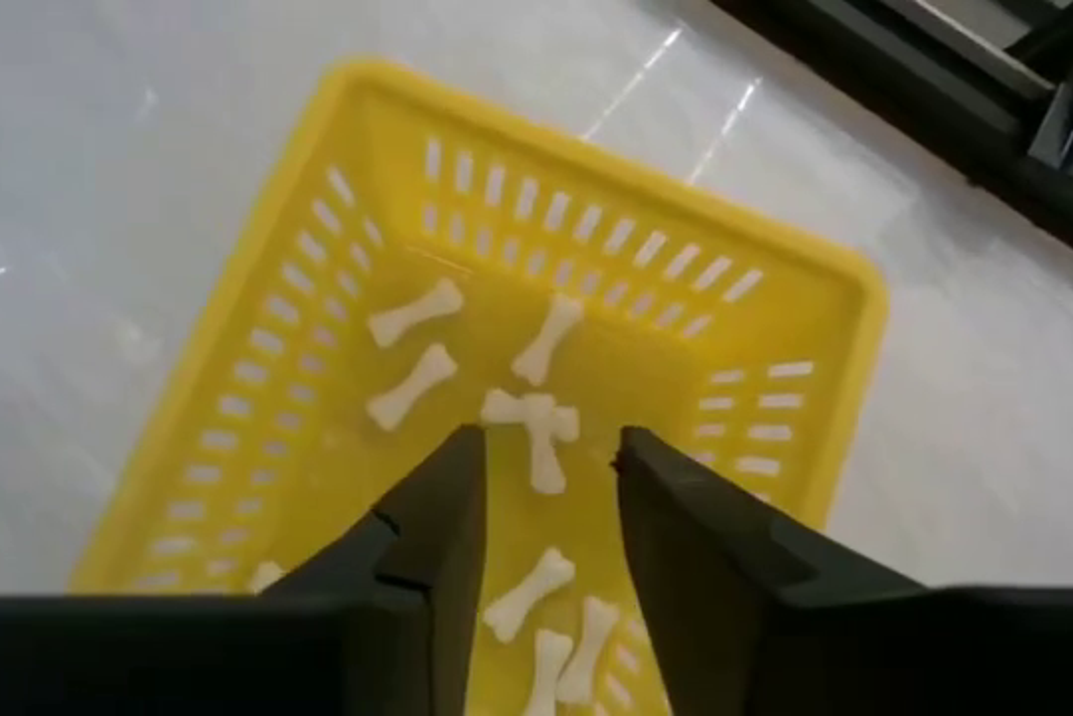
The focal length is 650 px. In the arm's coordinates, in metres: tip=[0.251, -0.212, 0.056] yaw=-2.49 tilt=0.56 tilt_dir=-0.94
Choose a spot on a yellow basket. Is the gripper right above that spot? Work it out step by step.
Yellow basket: pixel (426, 189)
Going straight down, the gripper lands at: (543, 470)
Gap right in the picture ≈ -0.028 m
Gap up in the picture ≈ 0.061 m
Picture right, in the arm's axes = (cos(yaw), sin(yaw)) = (cos(-2.49), sin(-2.49)) = (-0.795, -0.606)
Picture up, in the arm's axes = (-sin(yaw), cos(yaw)) = (0.606, -0.795)
Move = gap right × picture right + gap up × picture up = -0.028 × (-0.795, -0.606) + 0.061 × (0.606, -0.795) = (0.059, -0.032) m
Target = tip + move = (0.251, -0.212) + (0.059, -0.032) = (0.310, -0.244) m
Distance to move = √(0.059² + (-0.032)²) = 0.067 m
Lined up (within 0.02 m)? 0.067 ≥ 0.02, so no
